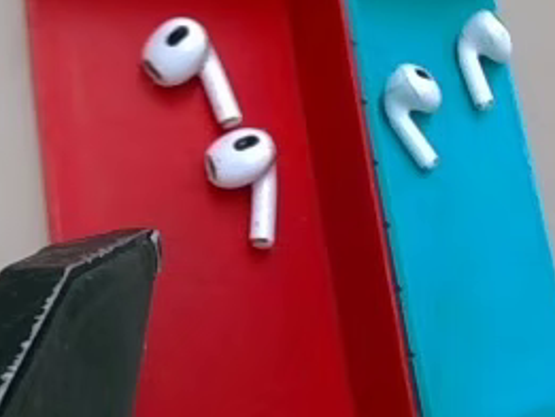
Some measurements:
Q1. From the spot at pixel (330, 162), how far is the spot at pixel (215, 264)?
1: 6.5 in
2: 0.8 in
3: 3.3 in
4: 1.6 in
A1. 4: 1.6 in

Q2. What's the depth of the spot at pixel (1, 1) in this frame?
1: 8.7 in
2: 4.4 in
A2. 1: 8.7 in

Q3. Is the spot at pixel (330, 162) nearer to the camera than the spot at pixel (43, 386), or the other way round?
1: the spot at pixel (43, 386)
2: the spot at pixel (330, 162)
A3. 1: the spot at pixel (43, 386)

